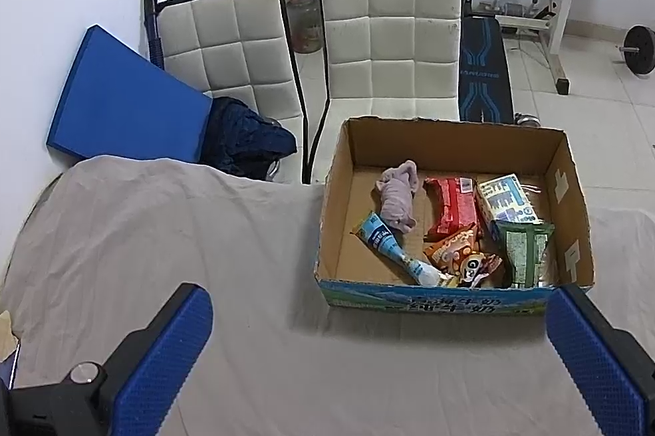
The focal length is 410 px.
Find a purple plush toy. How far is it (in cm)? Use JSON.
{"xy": [397, 186], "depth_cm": 56.5}
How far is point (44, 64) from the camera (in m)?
0.558
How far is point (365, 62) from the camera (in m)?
1.089
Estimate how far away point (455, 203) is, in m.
0.556
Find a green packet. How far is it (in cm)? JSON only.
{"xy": [526, 240], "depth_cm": 47.7}
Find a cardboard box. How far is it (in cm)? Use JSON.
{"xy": [507, 150], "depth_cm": 57.5}
